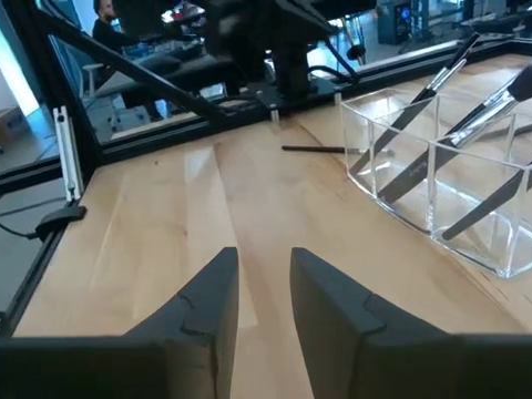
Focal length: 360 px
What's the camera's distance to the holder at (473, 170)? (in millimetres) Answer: 334 mm
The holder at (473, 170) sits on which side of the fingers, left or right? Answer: Right
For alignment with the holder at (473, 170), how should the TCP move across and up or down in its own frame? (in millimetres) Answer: 214 mm to the right, then 34 mm down
